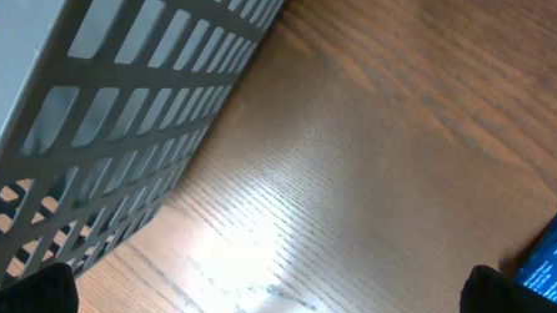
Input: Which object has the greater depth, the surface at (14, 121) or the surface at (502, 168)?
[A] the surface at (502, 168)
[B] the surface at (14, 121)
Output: A
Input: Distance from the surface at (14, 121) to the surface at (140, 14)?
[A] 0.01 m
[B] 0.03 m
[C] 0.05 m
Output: C
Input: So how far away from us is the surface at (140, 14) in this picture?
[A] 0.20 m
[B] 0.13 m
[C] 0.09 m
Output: B
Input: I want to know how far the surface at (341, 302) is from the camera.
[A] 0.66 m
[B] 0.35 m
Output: B
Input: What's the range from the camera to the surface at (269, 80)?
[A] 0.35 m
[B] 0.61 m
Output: A
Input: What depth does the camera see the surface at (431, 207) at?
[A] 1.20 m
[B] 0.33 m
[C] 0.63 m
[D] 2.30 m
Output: B
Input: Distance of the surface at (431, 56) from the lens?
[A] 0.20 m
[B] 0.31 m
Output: B
